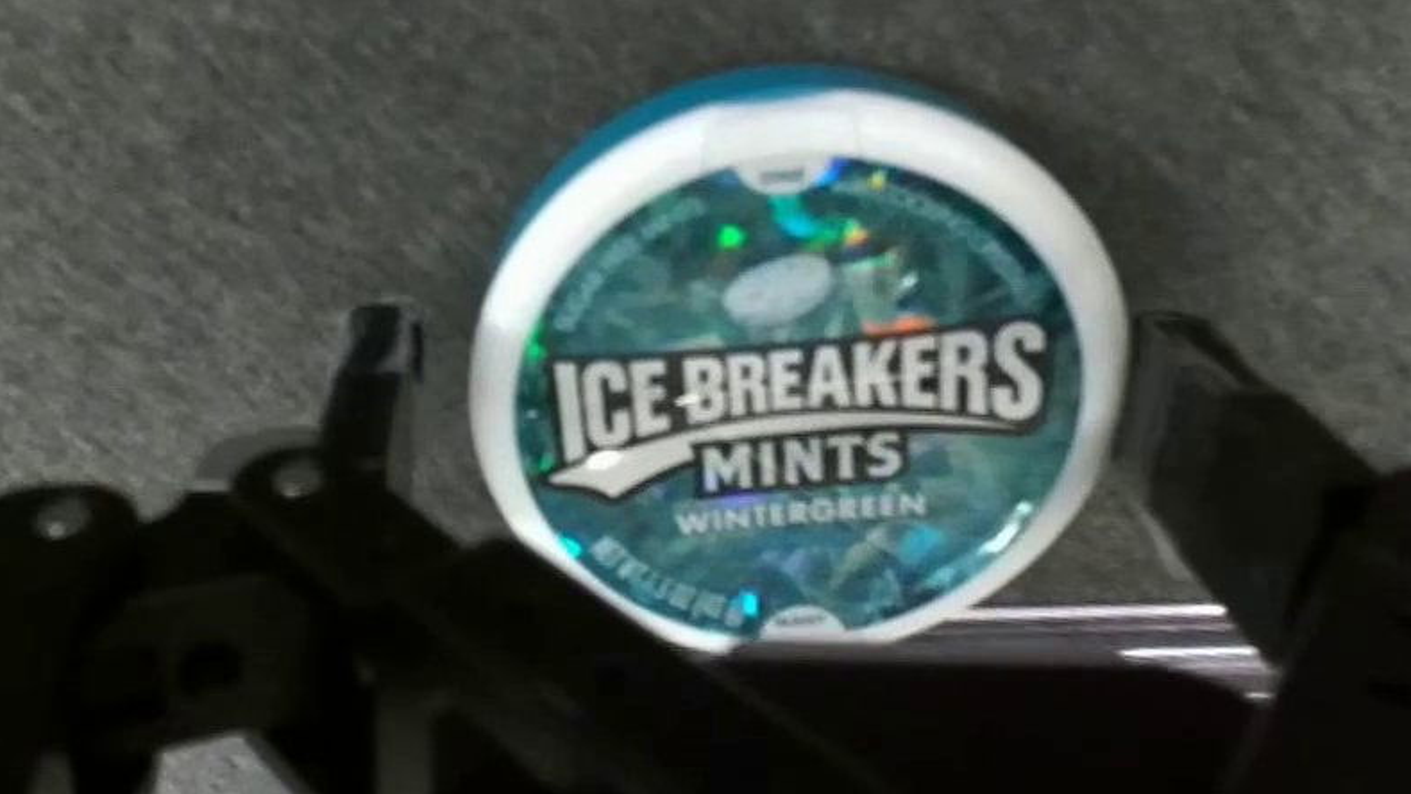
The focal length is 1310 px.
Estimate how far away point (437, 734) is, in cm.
9.5
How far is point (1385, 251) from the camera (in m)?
0.166
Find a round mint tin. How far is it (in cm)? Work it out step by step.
Position in the image: (796, 381)
Endpoints: (538, 193), (1057, 533)
Size in the image = sqrt((1057 - 538)**2 + (533 - 193)**2) = 620 px
Real size ~ 7.8 cm
Depth = focal length * real size / size in the image = 1310 * 7.8 / 620 = 16.5 cm
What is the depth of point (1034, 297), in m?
0.150
